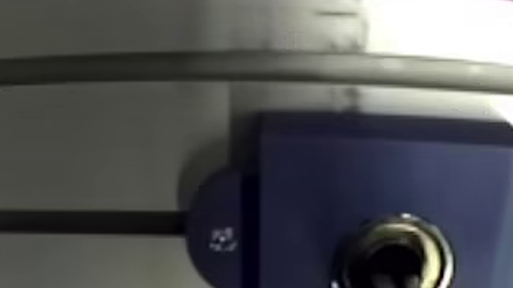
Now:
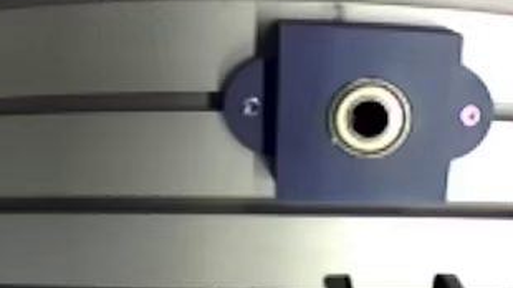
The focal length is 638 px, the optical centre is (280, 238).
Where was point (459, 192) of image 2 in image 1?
out of view
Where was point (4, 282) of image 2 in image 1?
out of view
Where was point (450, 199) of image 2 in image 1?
out of view
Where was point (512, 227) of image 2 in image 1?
out of view
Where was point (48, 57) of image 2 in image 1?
out of view
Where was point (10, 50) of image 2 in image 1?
out of view
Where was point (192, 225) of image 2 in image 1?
out of view
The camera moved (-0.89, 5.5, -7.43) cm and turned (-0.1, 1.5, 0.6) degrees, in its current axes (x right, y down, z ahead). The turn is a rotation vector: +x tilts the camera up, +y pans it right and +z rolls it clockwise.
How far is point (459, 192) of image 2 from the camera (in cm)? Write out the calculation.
Match in image 1: out of view, so can't triangulate
Depth by eye ≈ 29.4 cm
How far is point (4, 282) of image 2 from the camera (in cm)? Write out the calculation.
Match in image 1: out of view, so can't triangulate
Depth by eye ≈ 31.1 cm
